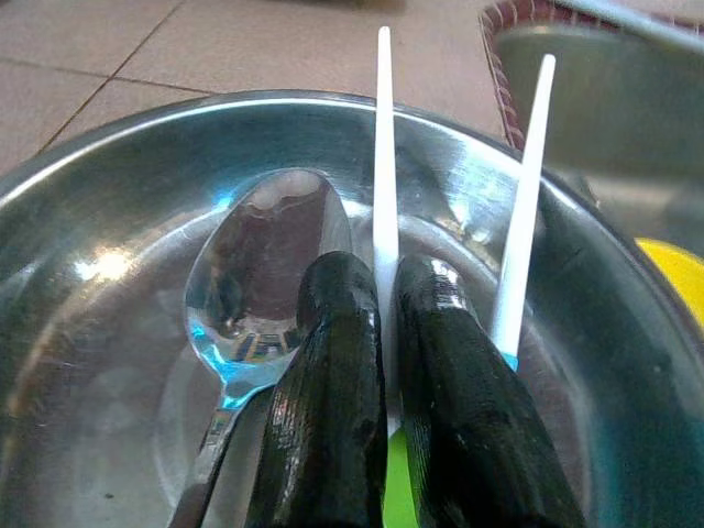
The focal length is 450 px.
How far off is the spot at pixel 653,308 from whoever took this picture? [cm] 12.8 centimeters or so.
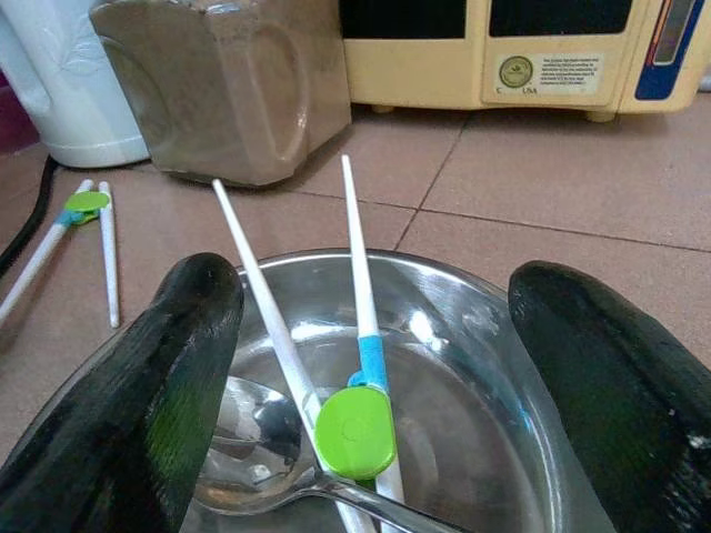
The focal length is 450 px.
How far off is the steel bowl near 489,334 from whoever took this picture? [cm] 14.9 centimeters or so.
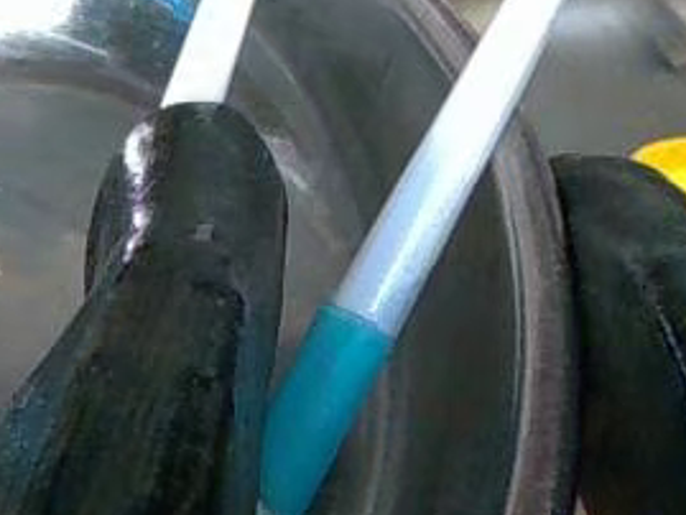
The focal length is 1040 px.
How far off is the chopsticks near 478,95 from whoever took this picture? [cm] 10.1 centimeters or so.
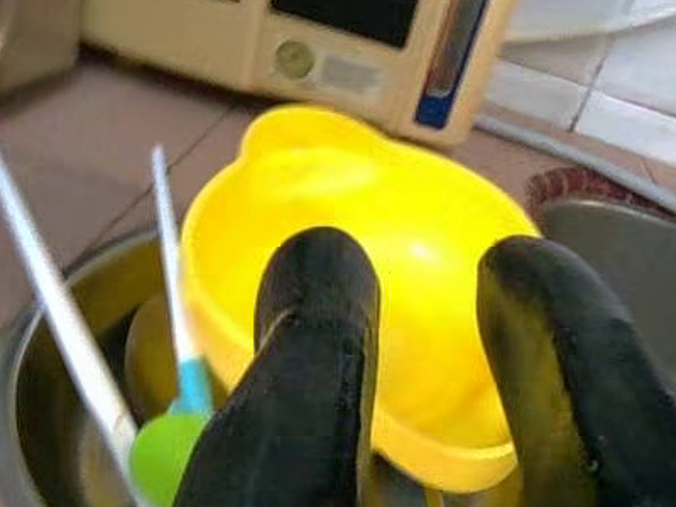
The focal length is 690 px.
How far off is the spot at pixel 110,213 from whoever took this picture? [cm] 27.5 centimeters or so.
